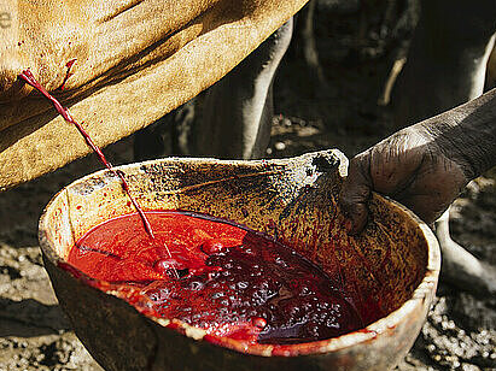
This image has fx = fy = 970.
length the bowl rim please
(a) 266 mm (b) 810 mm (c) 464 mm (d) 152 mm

(a) 266 mm

